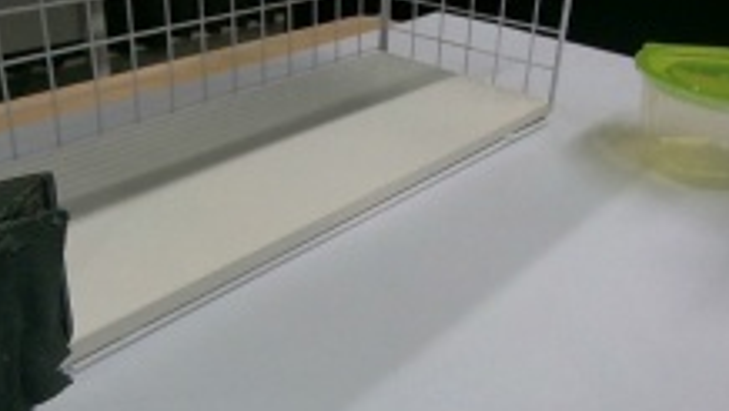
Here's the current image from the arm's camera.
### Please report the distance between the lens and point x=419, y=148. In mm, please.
About 426 millimeters

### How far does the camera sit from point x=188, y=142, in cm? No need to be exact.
About 41 centimeters

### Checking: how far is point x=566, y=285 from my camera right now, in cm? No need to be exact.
About 34 centimeters

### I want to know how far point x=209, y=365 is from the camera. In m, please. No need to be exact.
About 0.27 meters

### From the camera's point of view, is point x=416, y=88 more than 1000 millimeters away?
No

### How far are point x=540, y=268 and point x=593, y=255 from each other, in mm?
About 34 millimeters

